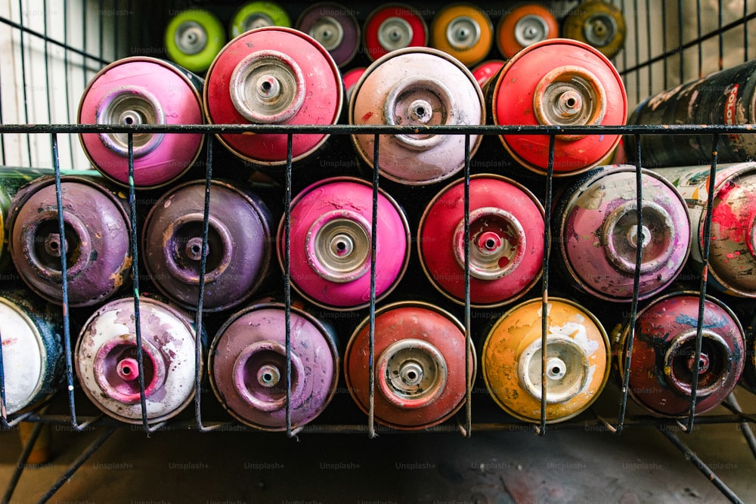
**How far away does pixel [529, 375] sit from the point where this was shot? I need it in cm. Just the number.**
26.5

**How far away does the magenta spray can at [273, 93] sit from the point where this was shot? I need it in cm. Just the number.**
25.6

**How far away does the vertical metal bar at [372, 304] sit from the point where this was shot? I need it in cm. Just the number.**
24.5

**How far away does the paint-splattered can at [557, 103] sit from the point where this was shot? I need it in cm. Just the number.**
26.2

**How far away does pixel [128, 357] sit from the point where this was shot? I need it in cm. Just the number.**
26.1

